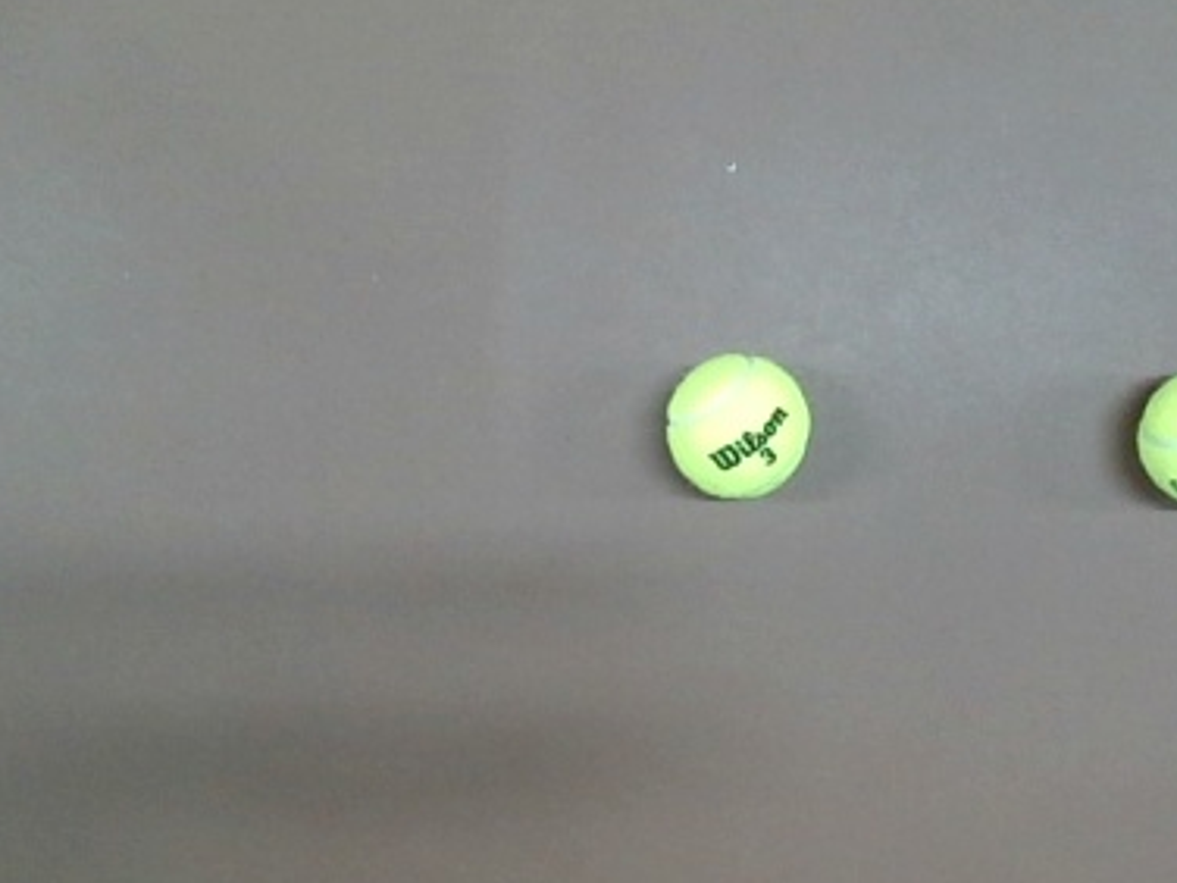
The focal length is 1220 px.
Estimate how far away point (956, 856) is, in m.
0.644
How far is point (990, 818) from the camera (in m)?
0.641
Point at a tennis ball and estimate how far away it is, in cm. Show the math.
Location: (737, 421)
Edge pixels: (668, 425), (809, 425)
Size in the image = 809 - 668 = 141 px
Physical size ≈ 6.6 cm
Distance = focal length × physical size / size in the image = 1220 × 6.6 / 141 = 57.1 cm
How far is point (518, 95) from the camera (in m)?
0.582
